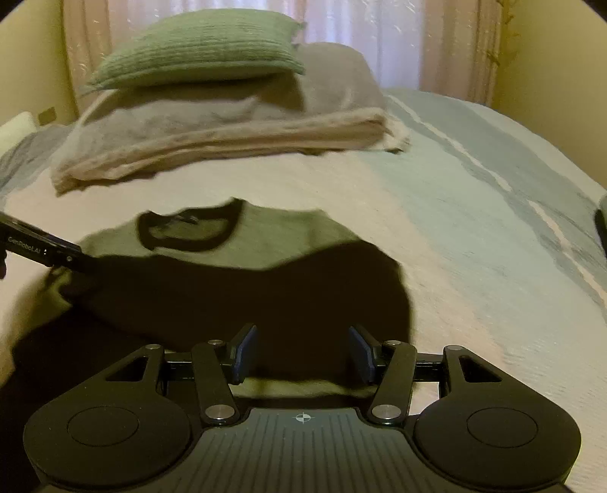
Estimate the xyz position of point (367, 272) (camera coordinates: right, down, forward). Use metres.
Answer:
(0.054, 0.011, 0.238)

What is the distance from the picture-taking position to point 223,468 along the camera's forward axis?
0.129 ft

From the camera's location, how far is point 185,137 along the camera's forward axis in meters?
0.421

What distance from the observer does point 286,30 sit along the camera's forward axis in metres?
0.427

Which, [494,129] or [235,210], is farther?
[494,129]

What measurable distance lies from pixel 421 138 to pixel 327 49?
0.911 feet

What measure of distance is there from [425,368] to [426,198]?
331 mm

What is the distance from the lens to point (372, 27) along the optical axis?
3.479 ft

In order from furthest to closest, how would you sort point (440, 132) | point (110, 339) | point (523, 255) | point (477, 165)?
point (440, 132)
point (477, 165)
point (523, 255)
point (110, 339)

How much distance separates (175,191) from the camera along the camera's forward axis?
39.5cm

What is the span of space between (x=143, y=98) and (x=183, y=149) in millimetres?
147

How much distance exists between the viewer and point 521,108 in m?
1.109

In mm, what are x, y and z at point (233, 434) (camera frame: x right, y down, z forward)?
(-15, 36, 49)

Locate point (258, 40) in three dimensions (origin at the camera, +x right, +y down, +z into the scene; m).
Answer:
(-0.076, -0.360, 0.358)

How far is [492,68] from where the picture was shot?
113.2cm

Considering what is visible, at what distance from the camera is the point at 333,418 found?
0.182 ft

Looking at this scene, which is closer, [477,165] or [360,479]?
[360,479]

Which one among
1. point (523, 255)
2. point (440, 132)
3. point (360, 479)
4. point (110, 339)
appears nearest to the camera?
point (360, 479)

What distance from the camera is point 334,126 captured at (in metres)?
0.444

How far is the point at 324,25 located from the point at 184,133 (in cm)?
119.2

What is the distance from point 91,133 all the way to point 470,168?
72.4 cm

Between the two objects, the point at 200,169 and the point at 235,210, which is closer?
the point at 235,210

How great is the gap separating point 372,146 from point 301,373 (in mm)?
424
